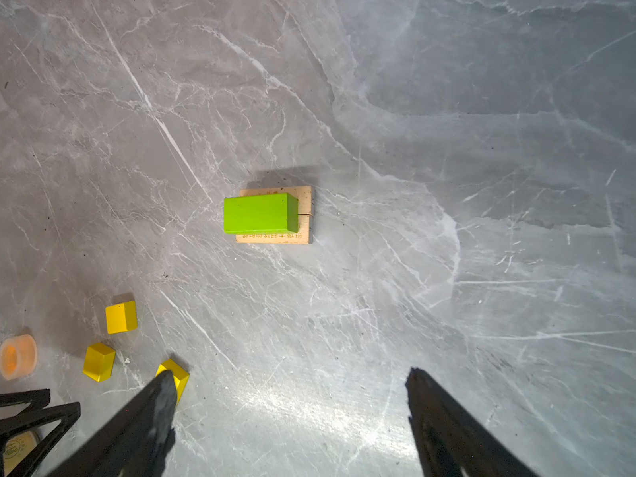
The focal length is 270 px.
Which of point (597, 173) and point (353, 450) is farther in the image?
point (353, 450)

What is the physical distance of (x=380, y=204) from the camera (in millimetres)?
242

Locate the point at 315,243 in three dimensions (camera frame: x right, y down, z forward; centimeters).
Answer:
(-0.4, 0.4, 25.4)

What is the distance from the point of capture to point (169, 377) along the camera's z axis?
8.7 centimetres

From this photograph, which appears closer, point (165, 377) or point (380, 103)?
point (165, 377)

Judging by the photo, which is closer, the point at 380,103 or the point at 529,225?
the point at 529,225

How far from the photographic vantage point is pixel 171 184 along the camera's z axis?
297 mm

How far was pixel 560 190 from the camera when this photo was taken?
21.4cm

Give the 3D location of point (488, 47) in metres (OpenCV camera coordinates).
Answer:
(0.138, -0.146, 0.229)

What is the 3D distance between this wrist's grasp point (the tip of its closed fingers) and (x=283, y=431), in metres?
0.200

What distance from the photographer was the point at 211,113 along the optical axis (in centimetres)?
28.9

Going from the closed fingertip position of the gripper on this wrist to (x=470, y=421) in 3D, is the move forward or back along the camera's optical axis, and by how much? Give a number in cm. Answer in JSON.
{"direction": "back", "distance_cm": 2.1}

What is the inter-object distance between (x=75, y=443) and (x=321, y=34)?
1.751 feet

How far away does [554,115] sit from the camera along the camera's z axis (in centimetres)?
21.7

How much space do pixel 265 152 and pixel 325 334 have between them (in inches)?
6.97

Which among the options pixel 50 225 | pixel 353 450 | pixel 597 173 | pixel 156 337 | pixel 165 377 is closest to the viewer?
pixel 165 377

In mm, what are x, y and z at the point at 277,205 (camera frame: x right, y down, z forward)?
(-34, -26, 217)

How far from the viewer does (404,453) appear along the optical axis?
229 mm

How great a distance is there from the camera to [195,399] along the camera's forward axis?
0.905ft

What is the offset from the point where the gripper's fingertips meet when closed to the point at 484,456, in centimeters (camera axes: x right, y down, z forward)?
(4.7, -0.3, -3.0)

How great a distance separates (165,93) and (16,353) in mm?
383

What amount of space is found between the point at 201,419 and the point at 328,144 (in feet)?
0.961

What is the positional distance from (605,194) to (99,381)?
0.500m

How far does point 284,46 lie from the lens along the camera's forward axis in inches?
10.73

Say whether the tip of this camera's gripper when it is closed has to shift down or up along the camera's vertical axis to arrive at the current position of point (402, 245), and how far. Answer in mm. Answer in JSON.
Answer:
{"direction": "up", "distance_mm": 43}

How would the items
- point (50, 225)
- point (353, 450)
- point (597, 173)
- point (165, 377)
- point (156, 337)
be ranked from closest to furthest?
point (165, 377) < point (597, 173) < point (353, 450) < point (156, 337) < point (50, 225)

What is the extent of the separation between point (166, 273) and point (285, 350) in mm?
159
